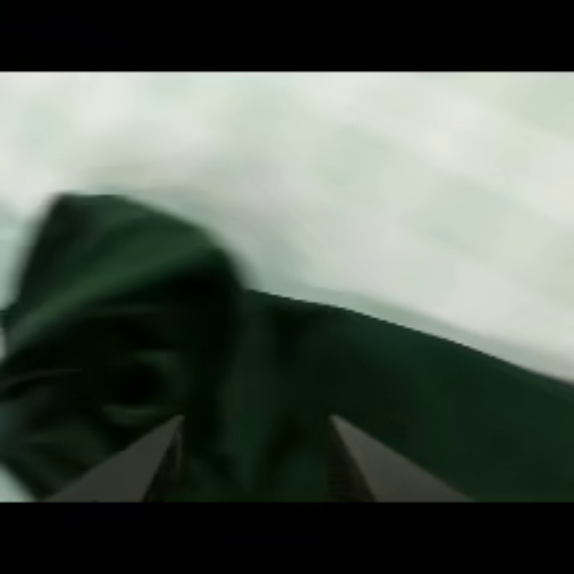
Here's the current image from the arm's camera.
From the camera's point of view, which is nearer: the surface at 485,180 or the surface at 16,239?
surface at 485,180
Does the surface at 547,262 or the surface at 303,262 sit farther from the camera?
surface at 303,262
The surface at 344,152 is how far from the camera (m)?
0.375
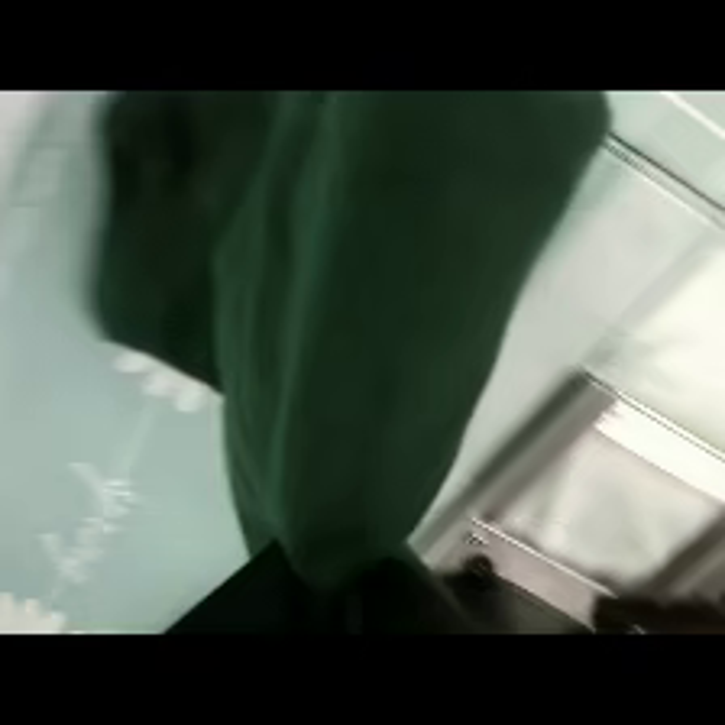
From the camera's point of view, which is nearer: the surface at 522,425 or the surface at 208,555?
surface at 522,425
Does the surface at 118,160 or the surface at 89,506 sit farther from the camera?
surface at 89,506
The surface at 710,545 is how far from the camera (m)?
0.457
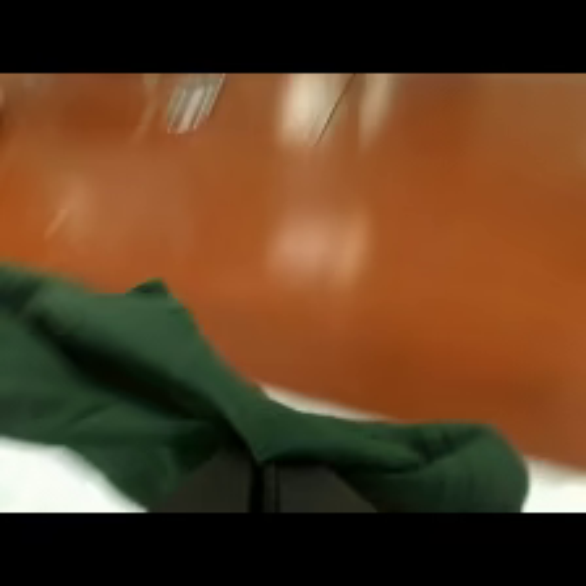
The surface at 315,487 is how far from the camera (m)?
0.145
